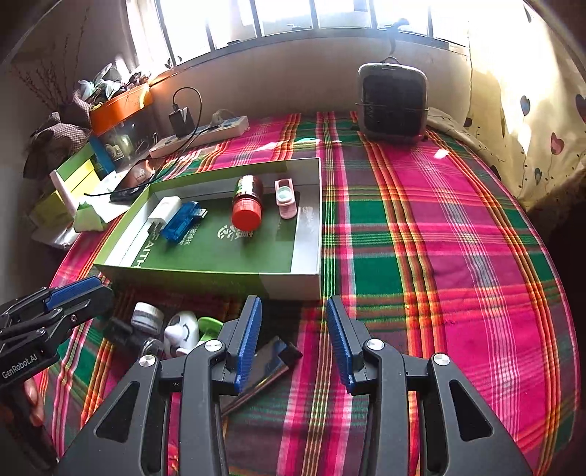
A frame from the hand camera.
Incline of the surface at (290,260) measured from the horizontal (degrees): 1
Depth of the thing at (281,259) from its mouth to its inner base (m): 0.033
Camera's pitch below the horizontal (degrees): 46
